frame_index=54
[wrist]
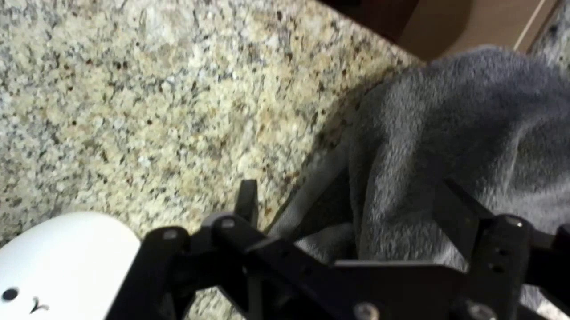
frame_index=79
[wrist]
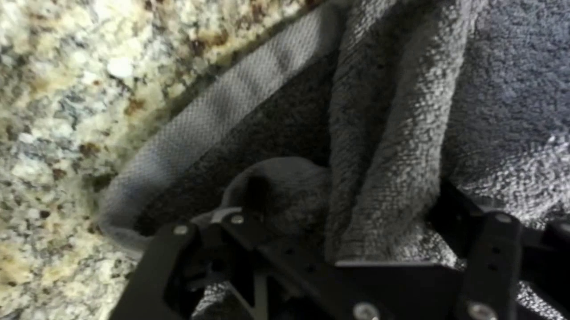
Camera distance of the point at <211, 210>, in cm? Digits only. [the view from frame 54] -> 34.5
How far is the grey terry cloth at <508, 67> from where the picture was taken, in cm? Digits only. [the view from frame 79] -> 15.8
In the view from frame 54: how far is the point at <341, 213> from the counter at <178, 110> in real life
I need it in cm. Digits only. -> 19.5
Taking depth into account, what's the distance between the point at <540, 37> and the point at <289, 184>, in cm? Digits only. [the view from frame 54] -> 29.9
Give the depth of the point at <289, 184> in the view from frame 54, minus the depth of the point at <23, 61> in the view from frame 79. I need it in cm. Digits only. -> 20.2
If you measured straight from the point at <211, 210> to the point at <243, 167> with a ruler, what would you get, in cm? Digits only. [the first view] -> 5.8
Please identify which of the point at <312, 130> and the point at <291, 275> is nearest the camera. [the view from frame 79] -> point at <291, 275>
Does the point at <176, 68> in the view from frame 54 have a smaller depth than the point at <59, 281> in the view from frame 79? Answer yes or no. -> No.
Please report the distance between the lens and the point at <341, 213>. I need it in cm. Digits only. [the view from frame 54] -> 33.9
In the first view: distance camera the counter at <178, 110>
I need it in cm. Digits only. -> 32.6
